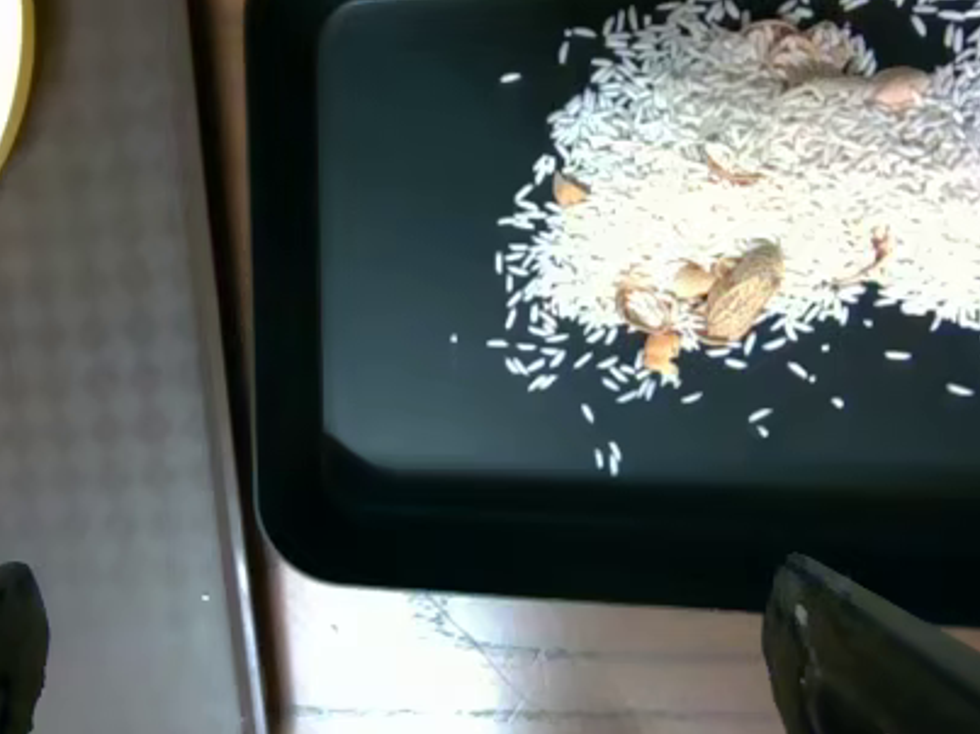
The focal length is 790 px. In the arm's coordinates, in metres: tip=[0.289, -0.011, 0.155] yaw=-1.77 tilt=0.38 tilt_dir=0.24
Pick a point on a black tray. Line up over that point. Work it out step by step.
Black tray: pixel (971, 501)
Spot straight below the gripper: (474, 405)
Gap right in the image ≈ 0.149 m
Gap up in the image ≈ -0.024 m
Image right, in the arm's axes = (cos(yaw), sin(yaw)) = (cos(-1.77), sin(-1.77)) = (-0.198, -0.980)
Image up, in the arm's axes = (-sin(yaw), cos(yaw)) = (0.980, -0.198)
Move = gap right × image right + gap up × image up = 0.149 × (-0.198, -0.980) + (-0.024) × (0.980, -0.198) = (-0.053, -0.141) m
Goal = tip + move = (0.289, -0.011) + (-0.053, -0.141) = (0.236, -0.152) m
Distance to move = √((-0.053)² + (-0.141)²) = 0.151 m
Already lined up (within 0.02 m)? 0.151 ≥ 0.02, so no
